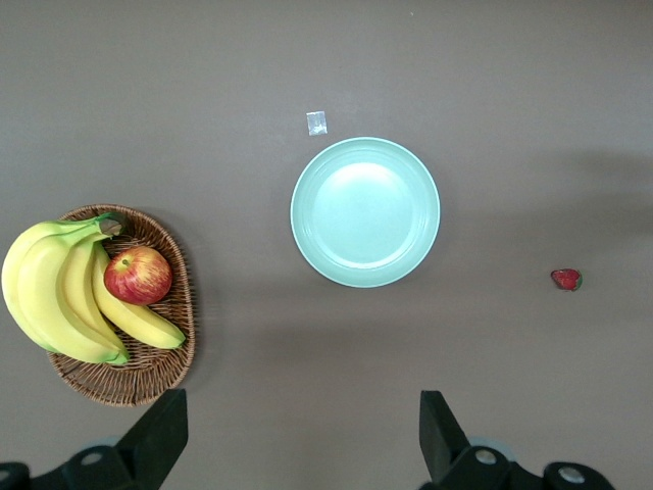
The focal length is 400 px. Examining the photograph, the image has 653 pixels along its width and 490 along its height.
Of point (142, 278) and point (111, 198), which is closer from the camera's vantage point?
point (142, 278)

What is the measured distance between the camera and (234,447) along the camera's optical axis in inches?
23.21

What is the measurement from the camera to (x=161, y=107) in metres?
0.524

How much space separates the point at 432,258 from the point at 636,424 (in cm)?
40.4

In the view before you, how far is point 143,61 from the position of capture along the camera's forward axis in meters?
0.517

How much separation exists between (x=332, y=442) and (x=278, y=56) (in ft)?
1.812

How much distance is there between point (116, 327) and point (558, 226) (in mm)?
635

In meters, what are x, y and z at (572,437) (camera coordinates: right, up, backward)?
(0.367, -0.284, -0.591)

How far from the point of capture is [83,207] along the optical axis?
0.506 meters

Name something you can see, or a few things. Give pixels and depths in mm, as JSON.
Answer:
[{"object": "small white scrap", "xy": [316, 124], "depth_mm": 529}, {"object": "mint-green plate", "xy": [365, 211], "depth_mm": 541}, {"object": "brown wicker basket", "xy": [168, 373], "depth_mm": 553}]

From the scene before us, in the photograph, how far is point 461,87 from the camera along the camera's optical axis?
525mm

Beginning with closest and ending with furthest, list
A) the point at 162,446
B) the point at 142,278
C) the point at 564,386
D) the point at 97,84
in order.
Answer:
the point at 162,446, the point at 142,278, the point at 97,84, the point at 564,386

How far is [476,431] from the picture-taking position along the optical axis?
58.9 centimetres

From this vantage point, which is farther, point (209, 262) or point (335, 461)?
point (335, 461)

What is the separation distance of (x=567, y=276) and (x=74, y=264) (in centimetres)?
64.4

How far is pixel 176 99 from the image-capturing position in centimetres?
52.3

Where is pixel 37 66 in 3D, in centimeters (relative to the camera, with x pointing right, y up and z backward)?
(-38.5, 24.0, -51.6)

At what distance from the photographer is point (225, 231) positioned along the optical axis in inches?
21.53
